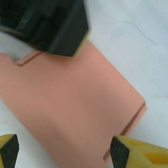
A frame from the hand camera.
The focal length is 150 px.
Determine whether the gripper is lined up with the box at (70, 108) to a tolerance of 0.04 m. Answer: Yes.
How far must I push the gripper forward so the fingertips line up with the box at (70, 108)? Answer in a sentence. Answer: Depth-wise, along the approach, the box at (70, 108) lies in front of the fingers by 0.067 m.
